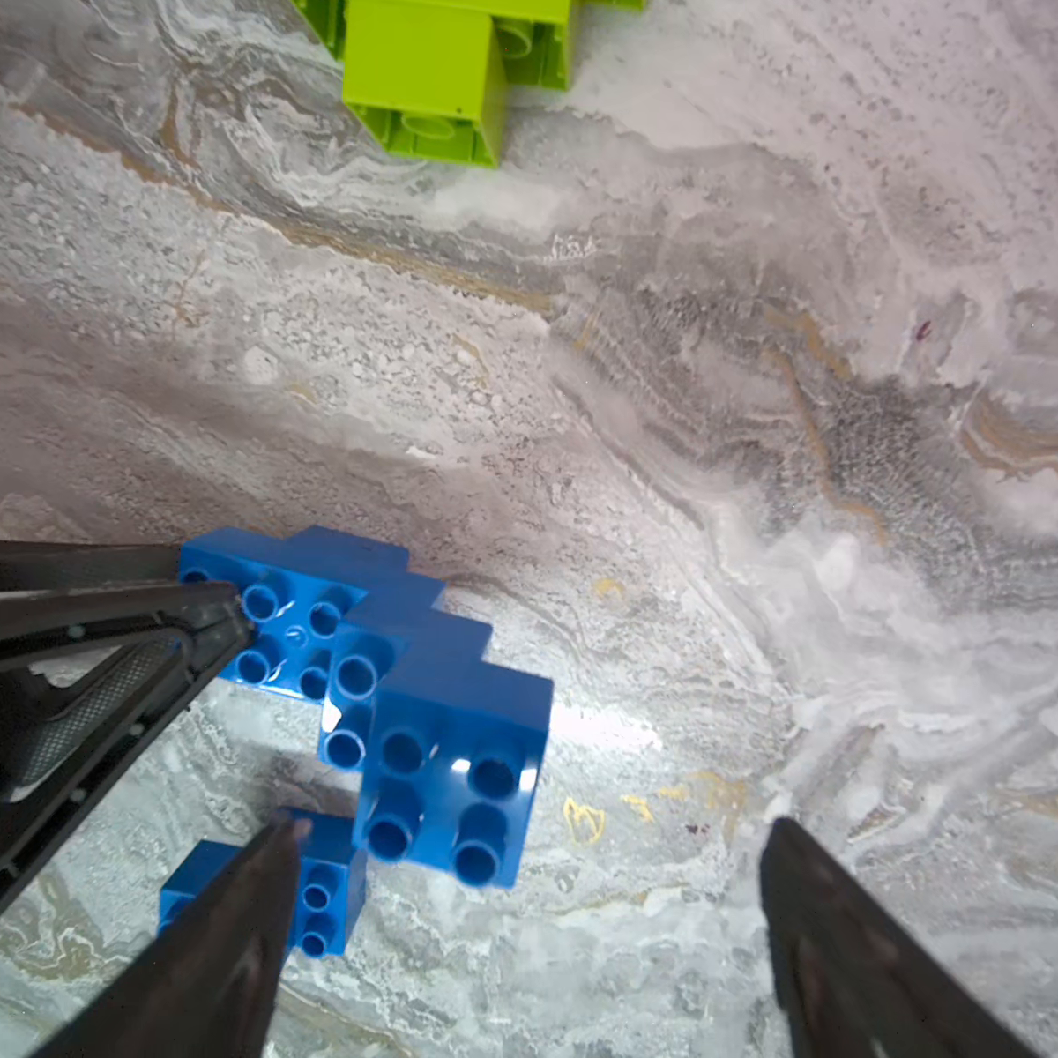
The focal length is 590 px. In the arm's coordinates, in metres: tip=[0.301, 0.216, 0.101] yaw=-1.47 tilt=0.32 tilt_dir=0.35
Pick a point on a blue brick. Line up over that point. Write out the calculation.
Blue brick: at (434, 721)
Going straight down, the gripper lands at: (528, 819)
Gap right in the picture ≈ -0.015 m
Gap up in the picture ≈ 0.017 m
Picture right, in the arm's axes = (cos(yaw), sin(yaw)) = (cos(-1.47), sin(-1.47)) = (0.101, -0.995)
Picture up, in the arm's axes = (-sin(yaw), cos(yaw)) = (0.995, 0.101)
Move = gap right · picture right + gap up · picture up = -0.015 · (0.101, -0.995) + 0.017 · (0.995, 0.101) = (0.015, 0.017) m
Target = tip + move = (0.301, 0.216) + (0.015, 0.017) = (0.316, 0.233) m
Length of the move = √(0.015² + 0.017²) = 0.023 m
Lined up to begin with (within 0.02 m)? 0.023 ≥ 0.02, so no
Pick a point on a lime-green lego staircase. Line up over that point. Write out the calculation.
Lime-green lego staircase: at (434, 56)
Going straight down, the gripper lands at: (528, 819)
Gap right in the picture ≈ -0.024 m
Gap up in the picture ≈ 0.137 m
Picture right, in the arm's axes = (cos(yaw), sin(yaw)) = (cos(-1.47), sin(-1.47)) = (0.101, -0.995)
Picture up, in the arm's axes = (-sin(yaw), cos(yaw)) = (0.995, 0.101)
Move = gap right · picture right + gap up · picture up = -0.024 · (0.101, -0.995) + 0.137 · (0.995, 0.101) = (0.134, 0.038) m
Target = tip + move = (0.301, 0.216) + (0.134, 0.038) = (0.435, 0.254) m
Length of the move = √(0.134² + 0.038²) = 0.139 m
Lined up to begin with (within 0.02 m)? 0.139 ≥ 0.02, so no
